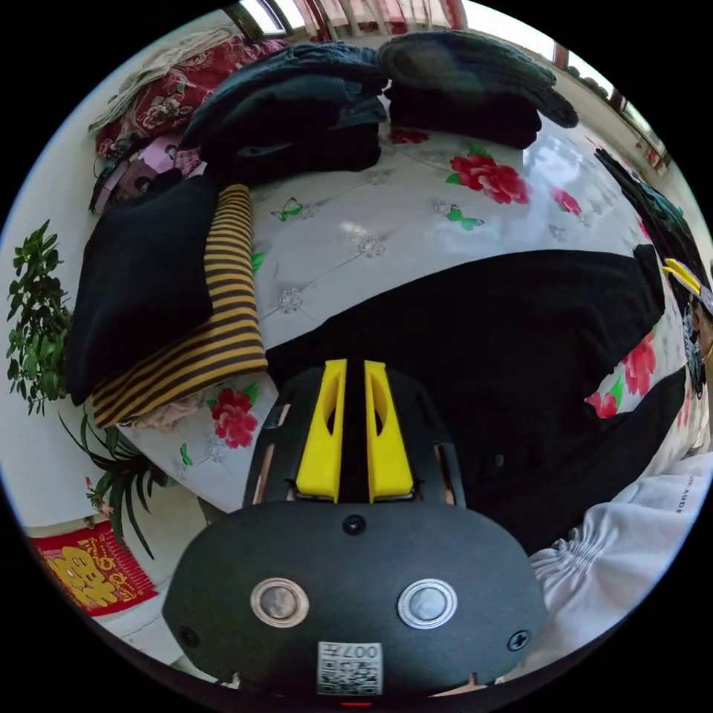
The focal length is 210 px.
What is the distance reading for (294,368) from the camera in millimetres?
295

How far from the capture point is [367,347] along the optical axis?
28.3cm
